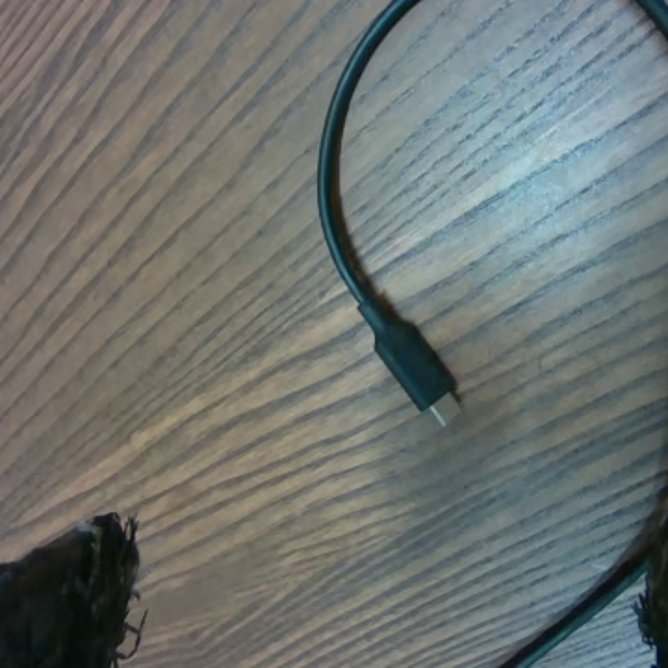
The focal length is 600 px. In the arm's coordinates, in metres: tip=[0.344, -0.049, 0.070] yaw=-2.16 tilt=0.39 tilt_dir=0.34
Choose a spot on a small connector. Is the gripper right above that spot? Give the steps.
Small connector: at (411, 359)
Where the gripper would land: (490, 402)
Gap right in the image ≈ -0.023 m
Gap up in the image ≈ 0.011 m
Image right, in the arm's axes = (cos(yaw), sin(yaw)) = (cos(-2.16), sin(-2.16)) = (-0.556, -0.831)
Image up, in the arm's axes = (-sin(yaw), cos(yaw)) = (0.831, -0.556)
Move = gap right × image right + gap up × image up = -0.023 × (-0.556, -0.831) + 0.011 × (0.831, -0.556) = (0.022, 0.013) m
Target = tip + move = (0.344, -0.049) + (0.022, 0.013) = (0.366, -0.036) m
Distance to move = √(0.022² + 0.013²) = 0.026 m
Lined up (within 0.02 m)? 0.026 ≥ 0.02, so no
